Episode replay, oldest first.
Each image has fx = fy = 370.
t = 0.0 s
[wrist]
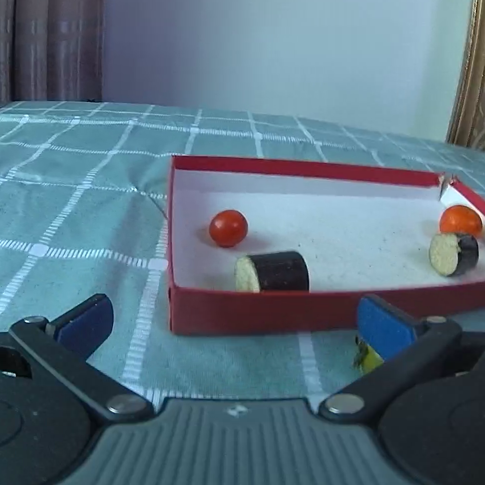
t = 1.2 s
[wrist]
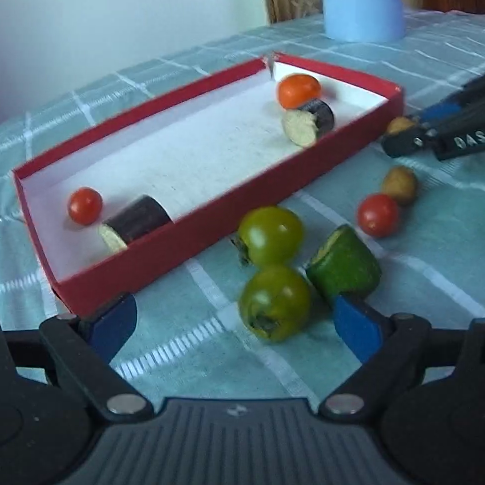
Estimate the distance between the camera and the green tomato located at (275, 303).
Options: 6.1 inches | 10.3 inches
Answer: 6.1 inches
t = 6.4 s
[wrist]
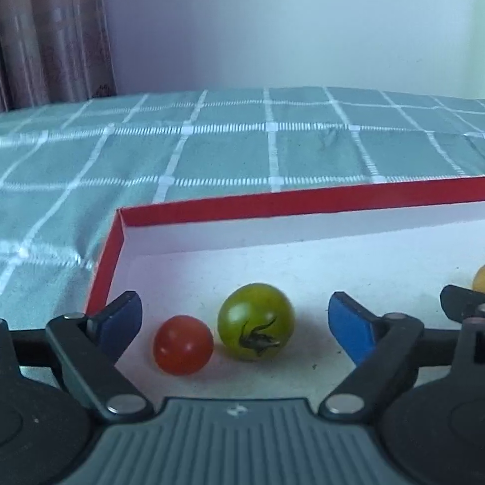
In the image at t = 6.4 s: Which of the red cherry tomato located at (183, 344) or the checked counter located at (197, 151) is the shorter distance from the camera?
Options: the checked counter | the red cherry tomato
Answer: the red cherry tomato
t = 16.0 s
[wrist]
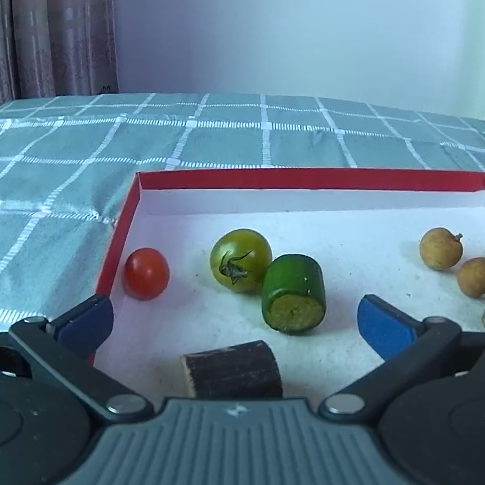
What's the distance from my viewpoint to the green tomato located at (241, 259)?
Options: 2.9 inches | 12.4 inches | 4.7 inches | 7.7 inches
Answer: 7.7 inches
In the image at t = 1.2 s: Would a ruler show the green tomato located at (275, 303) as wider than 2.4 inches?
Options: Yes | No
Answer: No
